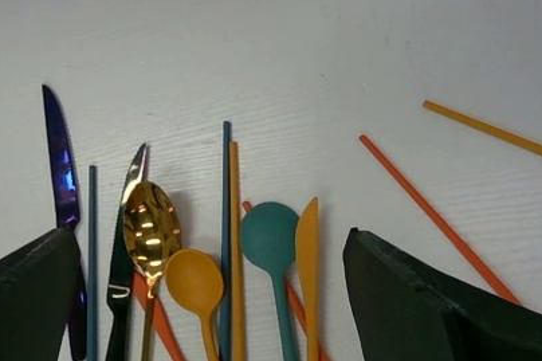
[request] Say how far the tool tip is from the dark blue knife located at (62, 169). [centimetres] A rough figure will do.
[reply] approx 28 centimeters
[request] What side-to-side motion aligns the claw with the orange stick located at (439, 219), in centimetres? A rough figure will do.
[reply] Around 14 centimeters right.
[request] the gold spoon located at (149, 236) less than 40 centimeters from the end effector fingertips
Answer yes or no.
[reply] yes
